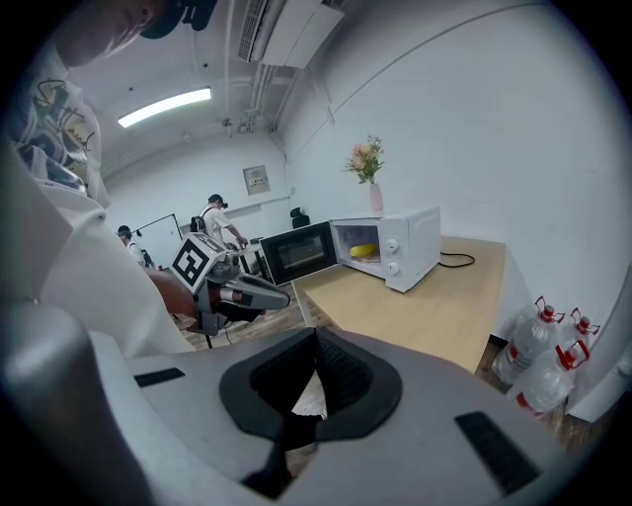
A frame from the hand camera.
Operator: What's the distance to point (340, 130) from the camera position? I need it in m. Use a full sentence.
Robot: Relative to the camera, point (340, 130) sits at a depth of 1.419 m.
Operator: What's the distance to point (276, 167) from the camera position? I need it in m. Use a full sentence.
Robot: Relative to the camera, point (276, 167) sits at a depth of 3.075 m.
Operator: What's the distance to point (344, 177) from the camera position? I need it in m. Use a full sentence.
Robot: Relative to the camera, point (344, 177) sits at a depth of 1.690 m.
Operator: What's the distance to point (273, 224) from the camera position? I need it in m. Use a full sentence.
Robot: Relative to the camera, point (273, 224) sits at a depth of 3.233 m.
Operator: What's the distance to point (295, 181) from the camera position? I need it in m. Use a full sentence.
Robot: Relative to the camera, point (295, 181) sits at a depth of 2.893 m.
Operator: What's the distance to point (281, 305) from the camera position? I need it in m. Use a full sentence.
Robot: Relative to the camera, point (281, 305) sits at a depth of 0.217 m.
